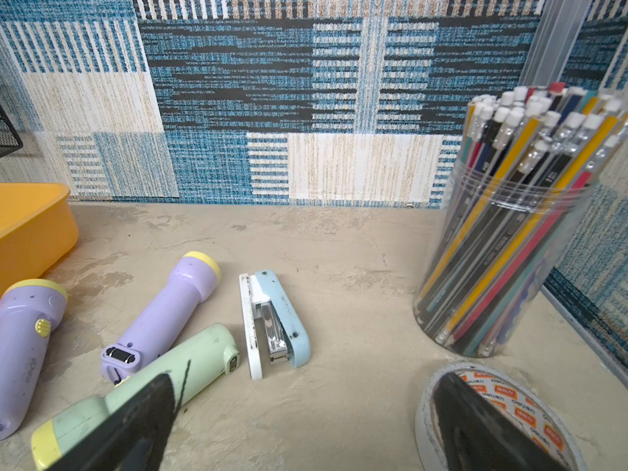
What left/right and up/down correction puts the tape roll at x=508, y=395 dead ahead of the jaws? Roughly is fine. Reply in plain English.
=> 15 cm to the right and 10 cm down should do it.
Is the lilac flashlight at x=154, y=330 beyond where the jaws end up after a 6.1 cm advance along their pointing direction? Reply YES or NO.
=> YES.
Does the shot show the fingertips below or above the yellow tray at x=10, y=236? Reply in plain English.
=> The fingertips appear below the yellow tray at x=10, y=236 in the shot.
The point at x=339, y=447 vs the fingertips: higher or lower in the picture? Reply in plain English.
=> The point at x=339, y=447 is lower in the picture.
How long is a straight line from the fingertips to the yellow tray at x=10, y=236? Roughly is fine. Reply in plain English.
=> Looks like 36 cm.
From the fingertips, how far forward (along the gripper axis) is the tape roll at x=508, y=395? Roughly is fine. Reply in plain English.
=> About 7 cm, forward only.
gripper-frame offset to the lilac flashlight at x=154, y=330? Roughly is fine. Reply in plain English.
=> The fingertips will meet the lilac flashlight at x=154, y=330 after a gripper-frame move of 13 cm to the left, 8 cm down and 11 cm forward.
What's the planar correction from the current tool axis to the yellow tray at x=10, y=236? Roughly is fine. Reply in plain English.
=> To center the yellow tray at x=10, y=236 on the tool axis, the gripper moves 30 cm to the left and 3 cm down.
